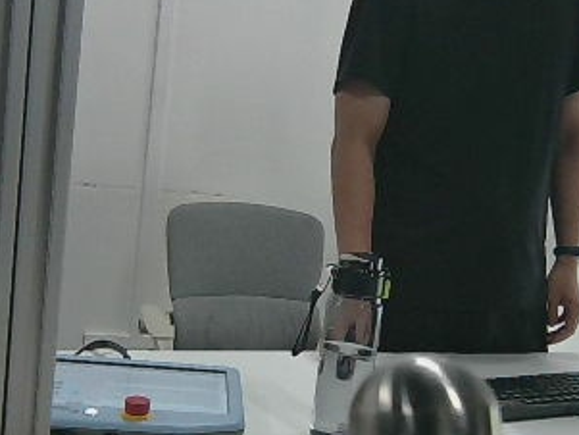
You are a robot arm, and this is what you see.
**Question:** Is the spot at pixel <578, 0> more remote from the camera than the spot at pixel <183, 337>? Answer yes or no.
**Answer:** no

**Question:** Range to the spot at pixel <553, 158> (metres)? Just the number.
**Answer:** 1.60

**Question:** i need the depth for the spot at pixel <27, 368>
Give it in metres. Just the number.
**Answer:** 0.62

